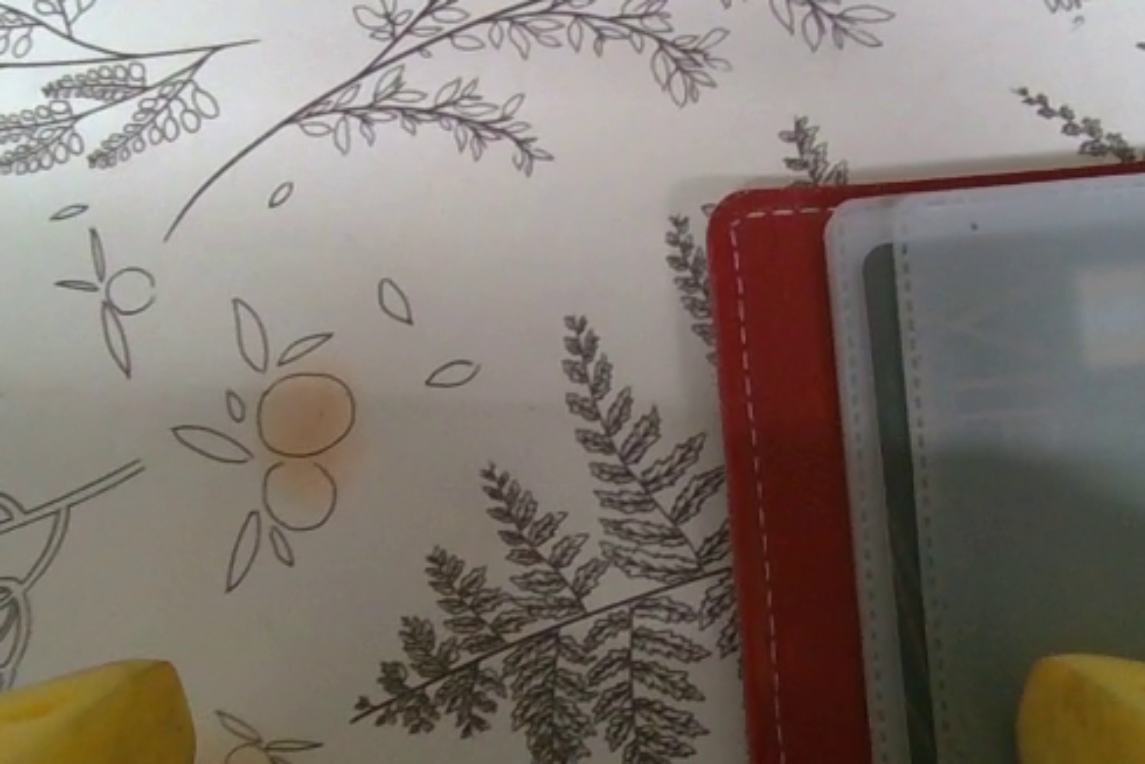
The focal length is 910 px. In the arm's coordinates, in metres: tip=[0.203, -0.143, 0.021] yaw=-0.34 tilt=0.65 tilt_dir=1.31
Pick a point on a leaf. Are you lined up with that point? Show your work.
Leaf: at (216, 445)
Spot straight below the gripper: (643, 678)
Error right in the picture ≈ -0.054 m
Error up in the picture ≈ 0.029 m
Picture right, in the arm's axes = (cos(yaw), sin(yaw)) = (cos(-0.34), sin(-0.34)) = (0.943, -0.333)
Picture up, in the arm's axes = (-sin(yaw), cos(yaw)) = (0.333, 0.943)
Move = error right × picture right + error up × picture up = -0.054 × (0.943, -0.333) + 0.029 × (0.333, 0.943) = (-0.041, 0.045) m
Goal = tip + move = (0.203, -0.143) + (-0.041, 0.045) = (0.162, -0.098) m
Length of the move = √((-0.041)² + 0.045²) = 0.061 m
Lined up (within 0.02 m)? 0.061 ≥ 0.02, so no
